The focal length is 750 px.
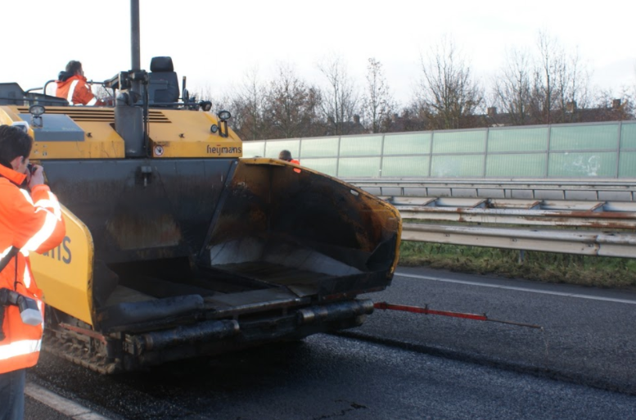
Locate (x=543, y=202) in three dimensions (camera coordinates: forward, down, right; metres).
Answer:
(12.91, -0.12, 3.87)

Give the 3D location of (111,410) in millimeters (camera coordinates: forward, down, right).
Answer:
(4867, 1324, -1362)

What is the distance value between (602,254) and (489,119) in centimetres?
2793

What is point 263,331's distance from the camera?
18.0 ft

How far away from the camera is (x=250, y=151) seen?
87.0ft

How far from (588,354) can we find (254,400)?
2833 millimetres

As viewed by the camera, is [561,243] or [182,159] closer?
[182,159]

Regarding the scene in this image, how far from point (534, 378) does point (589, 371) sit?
451 millimetres

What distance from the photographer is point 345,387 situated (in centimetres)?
539

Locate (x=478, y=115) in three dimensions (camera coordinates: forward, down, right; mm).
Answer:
(34773, -4362, 7382)

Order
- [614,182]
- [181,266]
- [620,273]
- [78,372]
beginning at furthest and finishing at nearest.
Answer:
1. [614,182]
2. [620,273]
3. [181,266]
4. [78,372]

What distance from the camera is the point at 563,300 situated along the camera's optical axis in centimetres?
835

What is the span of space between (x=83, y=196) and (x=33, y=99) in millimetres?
1097

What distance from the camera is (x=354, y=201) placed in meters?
6.61

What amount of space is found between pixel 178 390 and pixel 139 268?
1.85 m

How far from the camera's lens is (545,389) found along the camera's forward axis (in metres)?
5.32

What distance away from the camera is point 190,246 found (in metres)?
6.87

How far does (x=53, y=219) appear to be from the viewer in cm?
326

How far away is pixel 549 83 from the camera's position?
1424 inches

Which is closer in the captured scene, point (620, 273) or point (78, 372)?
point (78, 372)

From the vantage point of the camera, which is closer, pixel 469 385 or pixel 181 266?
pixel 469 385

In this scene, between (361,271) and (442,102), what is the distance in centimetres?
2874

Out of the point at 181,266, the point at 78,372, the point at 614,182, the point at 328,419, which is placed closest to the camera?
the point at 328,419
